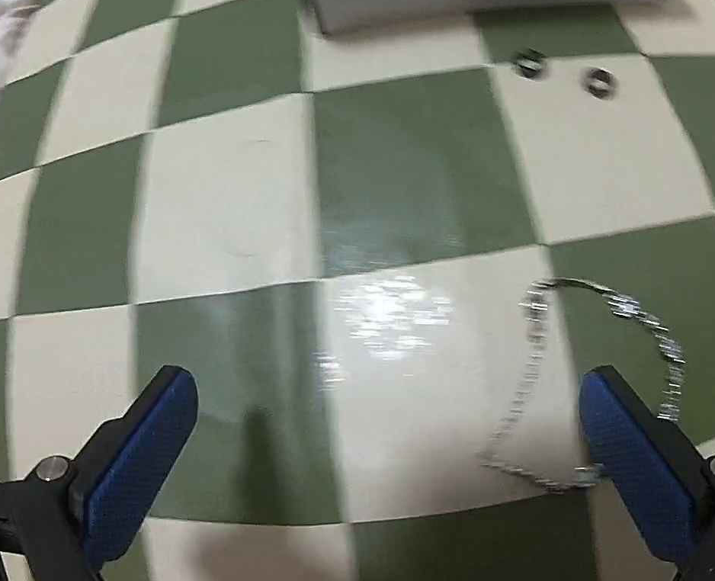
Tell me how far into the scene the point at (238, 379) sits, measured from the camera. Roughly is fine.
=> It's 15 centimeters away.
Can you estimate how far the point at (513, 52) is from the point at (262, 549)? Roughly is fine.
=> roughly 21 centimeters
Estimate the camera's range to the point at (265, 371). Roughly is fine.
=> I'd estimate 15 centimeters.
